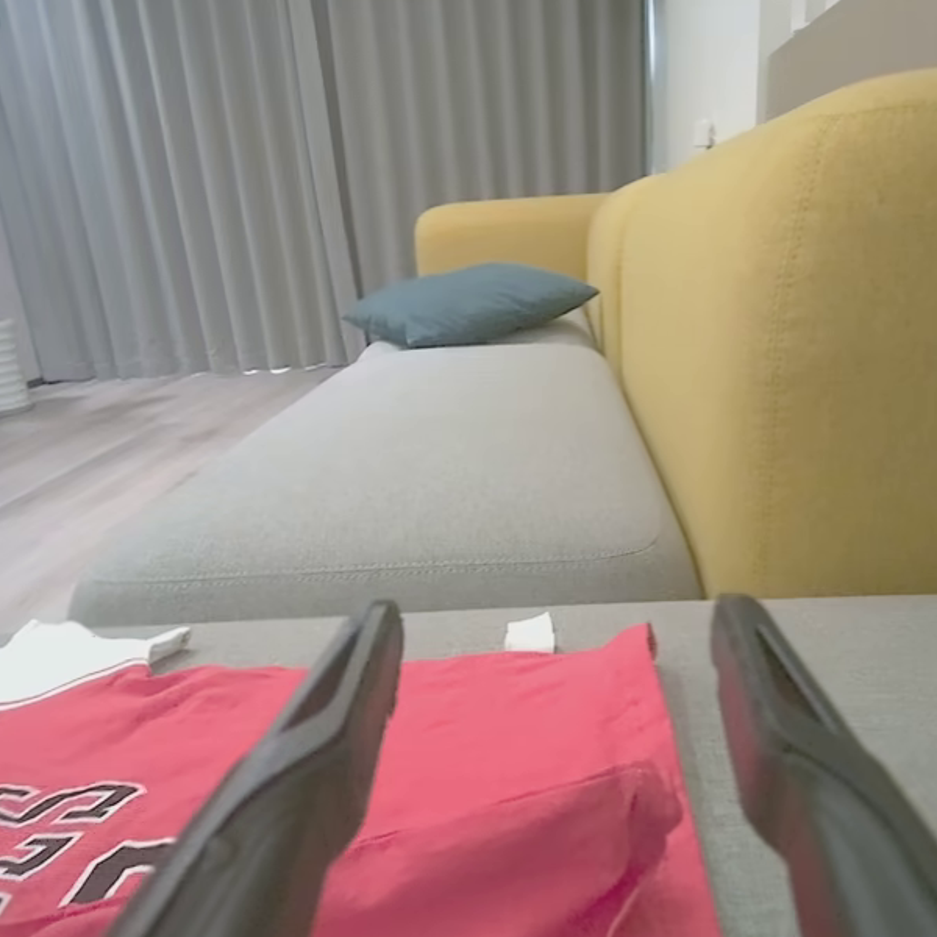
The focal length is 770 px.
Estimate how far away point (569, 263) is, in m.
2.73
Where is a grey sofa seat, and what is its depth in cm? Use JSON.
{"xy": [444, 488], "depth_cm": 73.1}
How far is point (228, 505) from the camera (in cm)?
73.0
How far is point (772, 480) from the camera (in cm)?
56.8
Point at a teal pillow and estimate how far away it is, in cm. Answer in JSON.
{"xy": [458, 308], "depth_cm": 167.7}
